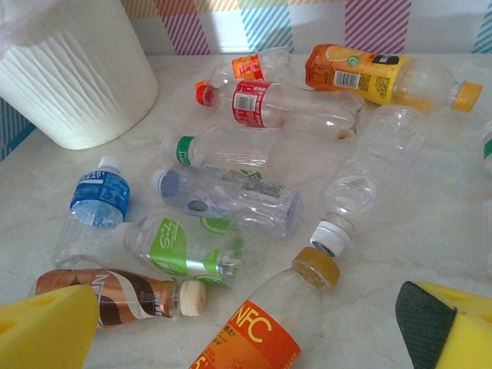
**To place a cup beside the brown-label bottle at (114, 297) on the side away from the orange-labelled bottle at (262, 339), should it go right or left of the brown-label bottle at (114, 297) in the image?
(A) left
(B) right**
(A) left

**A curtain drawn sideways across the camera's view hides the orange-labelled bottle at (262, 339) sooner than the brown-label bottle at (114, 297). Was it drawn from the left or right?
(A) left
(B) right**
(B) right

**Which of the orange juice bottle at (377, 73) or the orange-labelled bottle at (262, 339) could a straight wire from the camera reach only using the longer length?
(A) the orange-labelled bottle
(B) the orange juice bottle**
(B) the orange juice bottle

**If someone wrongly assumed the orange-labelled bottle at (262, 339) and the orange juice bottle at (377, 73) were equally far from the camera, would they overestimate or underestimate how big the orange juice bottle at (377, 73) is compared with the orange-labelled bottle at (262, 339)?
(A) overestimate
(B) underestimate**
(B) underestimate

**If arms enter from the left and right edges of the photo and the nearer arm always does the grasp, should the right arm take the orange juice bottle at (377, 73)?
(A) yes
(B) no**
(A) yes

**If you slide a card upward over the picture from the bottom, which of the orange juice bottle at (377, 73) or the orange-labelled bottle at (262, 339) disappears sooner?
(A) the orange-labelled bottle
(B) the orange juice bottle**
(A) the orange-labelled bottle

